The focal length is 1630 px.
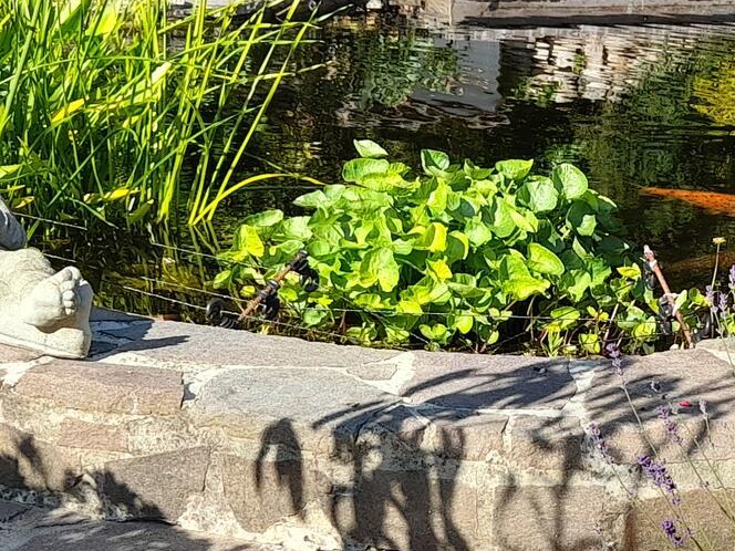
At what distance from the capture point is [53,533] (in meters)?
3.57

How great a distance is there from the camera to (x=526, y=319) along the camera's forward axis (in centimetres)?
432

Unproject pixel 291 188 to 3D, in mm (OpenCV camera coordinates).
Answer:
(-270, -316, 6061)

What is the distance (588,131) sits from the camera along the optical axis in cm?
749

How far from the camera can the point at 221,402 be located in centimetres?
348

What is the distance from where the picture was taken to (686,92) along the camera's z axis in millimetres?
8476

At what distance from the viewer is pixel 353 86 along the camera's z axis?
819cm

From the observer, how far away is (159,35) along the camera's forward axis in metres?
5.25

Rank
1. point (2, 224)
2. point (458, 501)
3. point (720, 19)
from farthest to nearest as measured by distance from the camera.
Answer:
1. point (720, 19)
2. point (2, 224)
3. point (458, 501)

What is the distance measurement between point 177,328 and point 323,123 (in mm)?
3367

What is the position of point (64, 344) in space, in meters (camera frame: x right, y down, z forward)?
(-0.66, 0.16, 3.74)

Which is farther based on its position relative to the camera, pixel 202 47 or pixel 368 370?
pixel 202 47

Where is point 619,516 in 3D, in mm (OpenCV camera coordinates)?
(516, 495, 3308)

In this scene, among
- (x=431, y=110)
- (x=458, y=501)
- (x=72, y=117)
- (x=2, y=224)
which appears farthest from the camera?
(x=431, y=110)

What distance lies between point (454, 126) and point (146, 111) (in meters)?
2.63

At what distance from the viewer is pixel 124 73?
5.12 meters

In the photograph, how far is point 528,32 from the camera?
34.0 ft

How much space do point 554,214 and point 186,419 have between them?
4.59ft

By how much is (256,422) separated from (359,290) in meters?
0.83

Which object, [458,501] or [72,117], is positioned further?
[72,117]

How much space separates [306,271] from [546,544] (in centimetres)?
146

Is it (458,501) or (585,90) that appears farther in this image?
(585,90)

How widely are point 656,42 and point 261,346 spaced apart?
682 cm
